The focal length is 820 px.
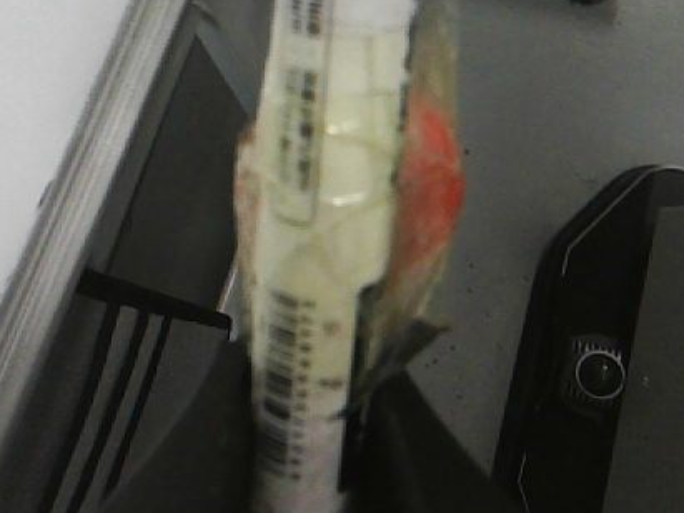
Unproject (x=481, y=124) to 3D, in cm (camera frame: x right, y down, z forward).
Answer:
(18.8, -17.8, 110.1)

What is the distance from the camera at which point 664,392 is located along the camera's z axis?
30.68 inches

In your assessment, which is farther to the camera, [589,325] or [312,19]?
[589,325]

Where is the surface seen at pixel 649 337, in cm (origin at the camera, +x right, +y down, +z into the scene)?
(30.1, 7.7, 83.6)

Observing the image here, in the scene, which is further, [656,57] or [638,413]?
[656,57]

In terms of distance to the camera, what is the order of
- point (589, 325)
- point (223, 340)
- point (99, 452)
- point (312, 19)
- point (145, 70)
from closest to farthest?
point (312, 19), point (145, 70), point (99, 452), point (223, 340), point (589, 325)

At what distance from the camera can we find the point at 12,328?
253 mm

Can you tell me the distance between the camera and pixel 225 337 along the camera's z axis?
24.29 inches

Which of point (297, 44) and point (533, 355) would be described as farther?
point (533, 355)

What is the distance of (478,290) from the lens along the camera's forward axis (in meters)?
1.063

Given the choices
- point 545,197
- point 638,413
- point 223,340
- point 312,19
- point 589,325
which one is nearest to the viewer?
point 312,19

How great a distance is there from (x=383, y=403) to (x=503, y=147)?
1.030 meters

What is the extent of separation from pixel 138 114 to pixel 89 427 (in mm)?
201

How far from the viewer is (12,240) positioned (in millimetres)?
251

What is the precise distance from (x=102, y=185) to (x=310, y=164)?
0.190 meters

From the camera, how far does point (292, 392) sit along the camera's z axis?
0.100m

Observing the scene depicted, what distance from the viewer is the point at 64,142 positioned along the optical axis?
25.8cm

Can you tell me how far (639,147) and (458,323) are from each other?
1.087ft

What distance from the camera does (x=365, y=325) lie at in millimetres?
99

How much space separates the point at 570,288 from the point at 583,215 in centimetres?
11.1

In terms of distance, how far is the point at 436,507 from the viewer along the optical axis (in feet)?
0.257

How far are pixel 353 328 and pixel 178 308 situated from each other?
1.346 ft

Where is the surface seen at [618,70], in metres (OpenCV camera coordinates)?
(0.369, -0.249, 1.100)
